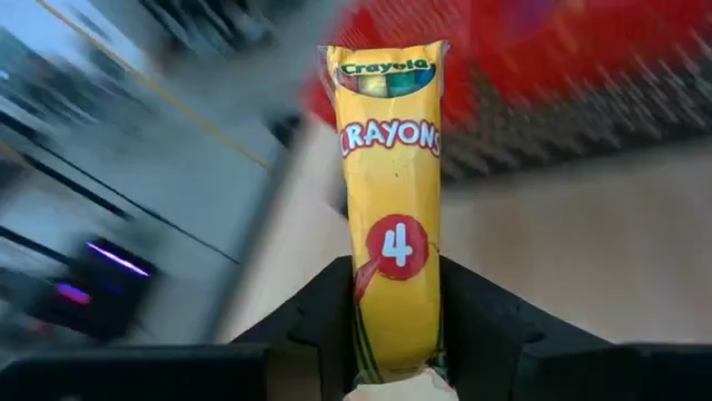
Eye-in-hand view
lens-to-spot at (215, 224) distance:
2.2 m
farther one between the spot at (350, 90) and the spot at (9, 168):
The spot at (9, 168)
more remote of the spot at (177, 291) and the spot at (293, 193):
The spot at (177, 291)
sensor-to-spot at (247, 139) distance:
2.6 m
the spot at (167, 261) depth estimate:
2.2 m
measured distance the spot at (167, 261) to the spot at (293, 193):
2.1 m
